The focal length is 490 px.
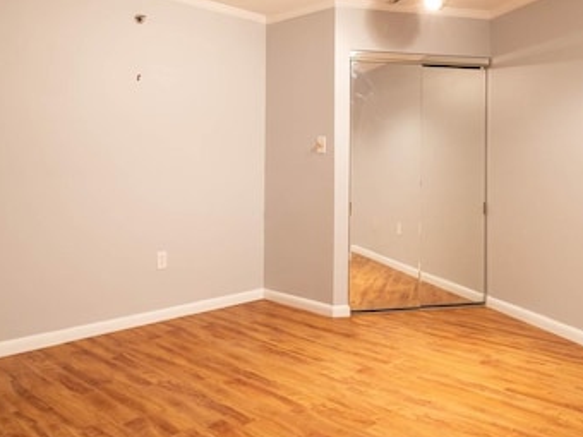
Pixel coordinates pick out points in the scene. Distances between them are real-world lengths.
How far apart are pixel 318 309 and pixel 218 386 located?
4.96 feet

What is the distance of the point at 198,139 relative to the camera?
13.5ft

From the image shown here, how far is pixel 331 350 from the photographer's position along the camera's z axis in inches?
138

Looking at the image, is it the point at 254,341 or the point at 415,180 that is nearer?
the point at 254,341

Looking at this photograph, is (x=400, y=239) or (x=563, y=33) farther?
(x=400, y=239)

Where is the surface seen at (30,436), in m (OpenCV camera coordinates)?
(-1.22, 1.00, 2.40)

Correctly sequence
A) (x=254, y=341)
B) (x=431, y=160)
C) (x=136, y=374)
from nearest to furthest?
(x=136, y=374)
(x=254, y=341)
(x=431, y=160)

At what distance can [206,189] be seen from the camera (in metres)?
4.23

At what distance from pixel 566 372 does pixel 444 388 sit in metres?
0.84

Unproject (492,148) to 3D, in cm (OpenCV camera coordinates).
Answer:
(179, -64, 436)

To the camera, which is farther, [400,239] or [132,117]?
[400,239]

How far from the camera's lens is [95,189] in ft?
11.7

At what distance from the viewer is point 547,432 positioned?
2505 millimetres

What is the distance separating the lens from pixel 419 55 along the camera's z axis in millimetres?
4203

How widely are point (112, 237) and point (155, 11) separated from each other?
1.81m

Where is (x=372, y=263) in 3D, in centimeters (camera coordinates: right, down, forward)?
(71, 37, 442)

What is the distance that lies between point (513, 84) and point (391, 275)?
76.4 inches

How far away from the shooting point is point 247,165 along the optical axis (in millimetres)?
4509

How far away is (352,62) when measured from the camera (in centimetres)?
409

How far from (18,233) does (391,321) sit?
2.88 metres

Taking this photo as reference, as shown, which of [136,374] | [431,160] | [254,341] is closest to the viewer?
[136,374]

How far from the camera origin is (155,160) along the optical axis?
388 centimetres

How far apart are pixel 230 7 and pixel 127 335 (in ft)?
9.27
